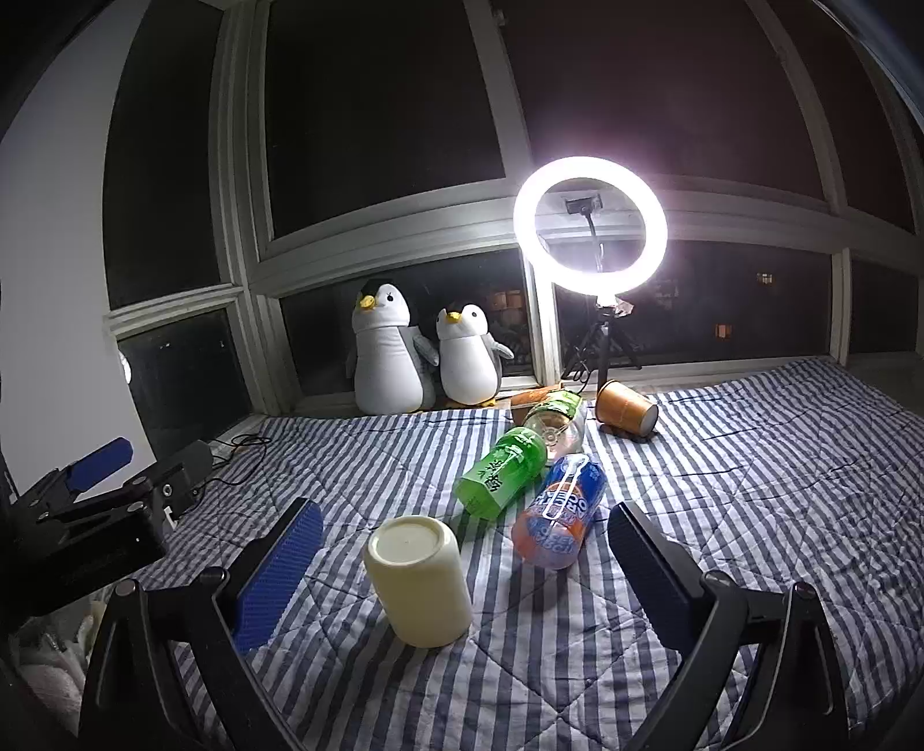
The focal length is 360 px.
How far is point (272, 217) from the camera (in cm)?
74.9
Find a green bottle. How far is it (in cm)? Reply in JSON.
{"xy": [498, 475], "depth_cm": 39.0}
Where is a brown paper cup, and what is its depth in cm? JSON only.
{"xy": [623, 408], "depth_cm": 49.8}
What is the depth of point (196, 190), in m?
0.61
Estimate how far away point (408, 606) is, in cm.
22.9
